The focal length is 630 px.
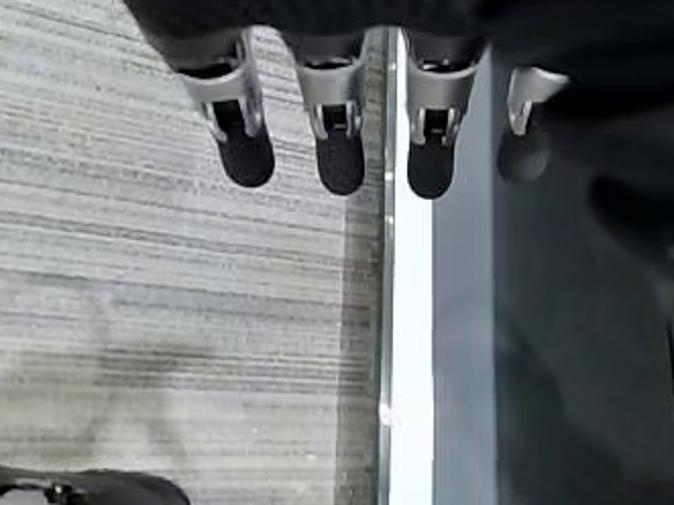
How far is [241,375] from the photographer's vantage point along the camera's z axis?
2.124 ft

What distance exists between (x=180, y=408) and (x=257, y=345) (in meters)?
0.093

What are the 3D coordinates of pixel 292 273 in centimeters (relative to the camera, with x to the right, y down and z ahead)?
(-4.6, 2.4, 68.8)

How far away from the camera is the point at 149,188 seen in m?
0.664

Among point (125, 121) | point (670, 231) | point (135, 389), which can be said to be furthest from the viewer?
point (125, 121)

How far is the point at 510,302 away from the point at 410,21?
0.531 m

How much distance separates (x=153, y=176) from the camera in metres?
0.669

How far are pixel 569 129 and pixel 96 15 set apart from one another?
711mm

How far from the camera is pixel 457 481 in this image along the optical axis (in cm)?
53.3

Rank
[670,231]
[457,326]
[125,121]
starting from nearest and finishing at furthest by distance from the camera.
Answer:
1. [670,231]
2. [457,326]
3. [125,121]

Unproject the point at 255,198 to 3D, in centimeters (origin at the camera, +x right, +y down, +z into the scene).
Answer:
(-8.5, -5.7, 69.5)

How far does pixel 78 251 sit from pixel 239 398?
20.4cm

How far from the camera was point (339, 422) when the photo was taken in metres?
0.666

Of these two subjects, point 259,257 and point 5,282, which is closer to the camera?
point 5,282

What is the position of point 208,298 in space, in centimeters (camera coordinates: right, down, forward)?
(-12.6, 4.7, 65.6)

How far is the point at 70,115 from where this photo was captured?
0.659 meters

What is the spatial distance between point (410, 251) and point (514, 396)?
0.545 ft

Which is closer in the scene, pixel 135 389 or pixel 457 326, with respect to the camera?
pixel 457 326

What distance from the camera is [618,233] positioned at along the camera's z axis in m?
0.069

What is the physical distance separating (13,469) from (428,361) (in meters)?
0.358

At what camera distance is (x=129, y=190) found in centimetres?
65.7

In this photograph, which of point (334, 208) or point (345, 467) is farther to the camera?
point (334, 208)

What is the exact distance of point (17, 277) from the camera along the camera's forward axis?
610 mm
